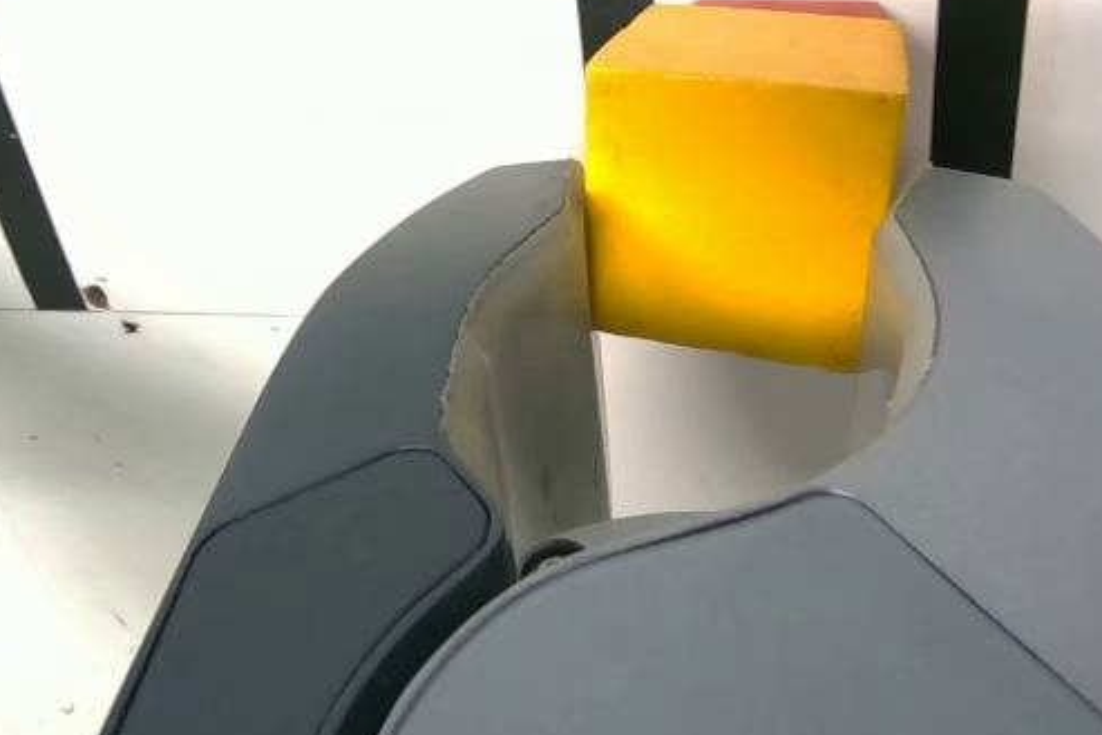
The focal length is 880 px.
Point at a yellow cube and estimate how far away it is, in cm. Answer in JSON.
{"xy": [743, 126], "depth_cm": 10.6}
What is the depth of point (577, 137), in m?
0.216
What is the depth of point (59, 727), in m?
0.382
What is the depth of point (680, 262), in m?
0.114
